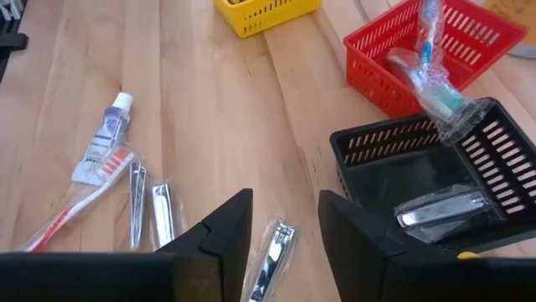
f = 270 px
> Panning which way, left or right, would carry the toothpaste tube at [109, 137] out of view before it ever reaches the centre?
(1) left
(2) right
(2) right
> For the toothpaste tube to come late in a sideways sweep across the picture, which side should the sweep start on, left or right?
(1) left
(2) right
(2) right
